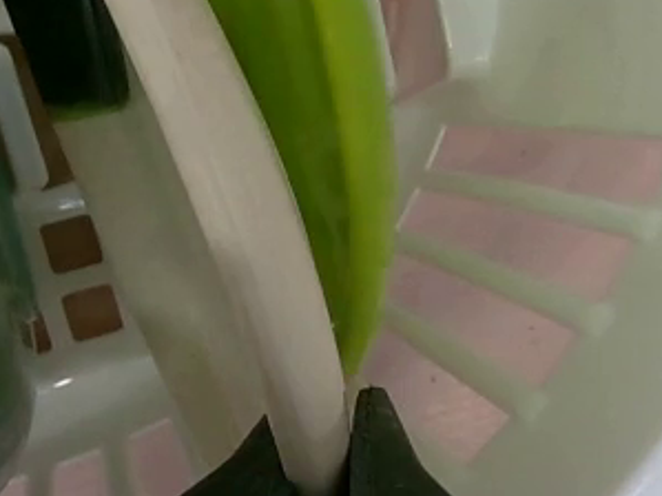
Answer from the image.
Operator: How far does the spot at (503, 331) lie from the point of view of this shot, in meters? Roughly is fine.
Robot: It's roughly 0.20 meters from the lens.
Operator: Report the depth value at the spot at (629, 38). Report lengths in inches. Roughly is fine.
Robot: Looks like 8 inches.
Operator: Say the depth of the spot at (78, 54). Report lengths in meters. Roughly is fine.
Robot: Somewhere near 0.17 meters.
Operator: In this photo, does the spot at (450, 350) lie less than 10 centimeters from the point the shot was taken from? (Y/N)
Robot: N
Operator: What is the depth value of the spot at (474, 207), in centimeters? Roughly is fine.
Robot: The depth is 24 centimeters.
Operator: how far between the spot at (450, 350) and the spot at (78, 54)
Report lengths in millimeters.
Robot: I'd say 105 millimeters.
